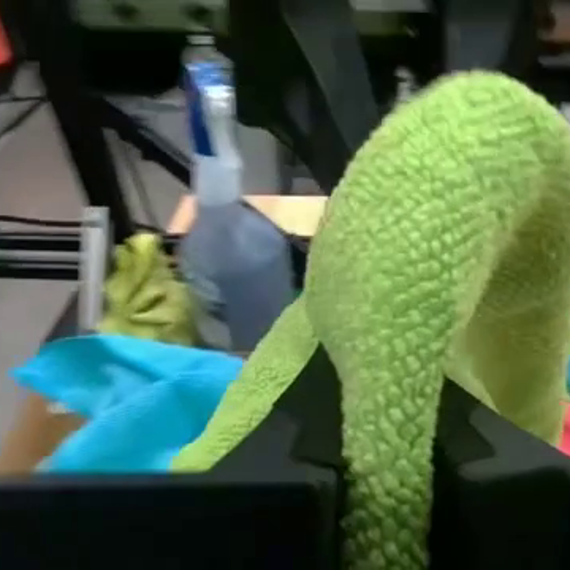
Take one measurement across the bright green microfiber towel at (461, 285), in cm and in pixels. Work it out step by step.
Physical span ≈ 6.0 cm
Endpoints: (348, 478), (561, 118)
Apparent span = √((561 − 348)² + (478 − 118)²) = 418 px
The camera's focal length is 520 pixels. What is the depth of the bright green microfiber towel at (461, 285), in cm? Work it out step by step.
Distance from the camera = focal length × physical span ÷ apparent span = 520 × 6.0 ÷ 418 = 7.5 cm
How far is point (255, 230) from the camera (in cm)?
45.9
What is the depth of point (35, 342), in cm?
166.8
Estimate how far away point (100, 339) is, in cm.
40.9
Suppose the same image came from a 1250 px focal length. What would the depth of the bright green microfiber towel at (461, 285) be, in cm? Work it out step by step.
Distance from the camera = focal length × physical span ÷ apparent span = 1250 × 6.0 ÷ 418 = 17.9 cm
